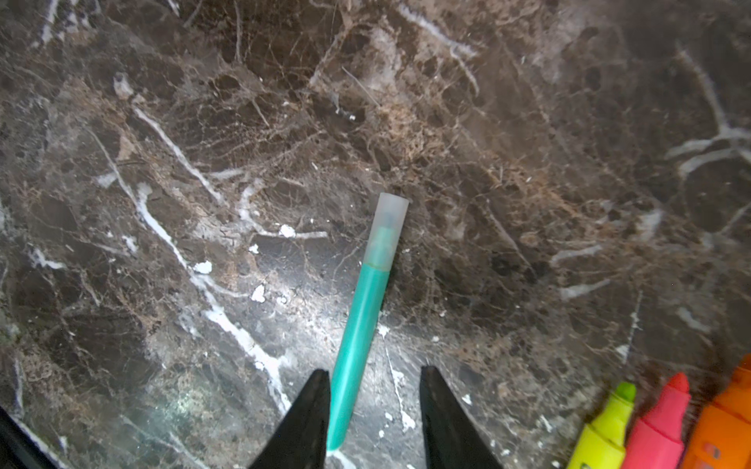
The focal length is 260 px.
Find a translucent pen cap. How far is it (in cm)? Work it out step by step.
Pixel: (392, 204)
Endpoints: (371, 228), (399, 235)
Span in pixels = sqrt((399 - 371)**2 + (235 - 228)**2) = 29 px
Actual span ~ 1.5 cm
Depth = focal length * actual span / span in pixels = 260 * 1.5 / 29 = 13.4 cm
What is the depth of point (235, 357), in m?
0.159
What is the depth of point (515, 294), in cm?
13.4
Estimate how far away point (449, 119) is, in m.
0.137
